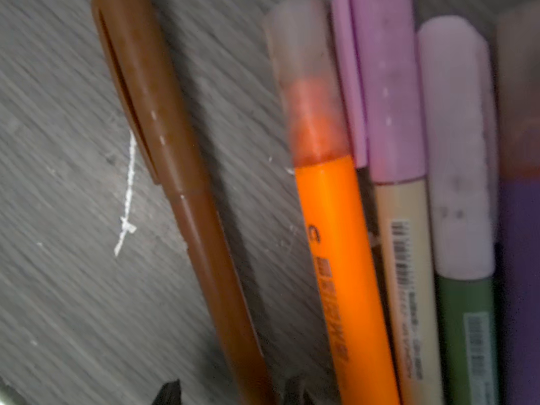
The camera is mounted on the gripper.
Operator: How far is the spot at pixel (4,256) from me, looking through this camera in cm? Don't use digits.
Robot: Ten centimetres
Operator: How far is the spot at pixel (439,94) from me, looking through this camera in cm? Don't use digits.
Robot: Eight centimetres
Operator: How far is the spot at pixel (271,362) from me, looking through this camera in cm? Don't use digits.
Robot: Eleven centimetres
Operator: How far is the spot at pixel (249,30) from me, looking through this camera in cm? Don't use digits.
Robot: Nine centimetres
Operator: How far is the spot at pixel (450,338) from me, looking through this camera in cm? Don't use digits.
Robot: Nine centimetres
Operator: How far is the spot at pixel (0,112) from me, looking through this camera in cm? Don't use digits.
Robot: Ten centimetres
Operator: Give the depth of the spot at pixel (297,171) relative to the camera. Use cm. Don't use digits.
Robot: Nine centimetres
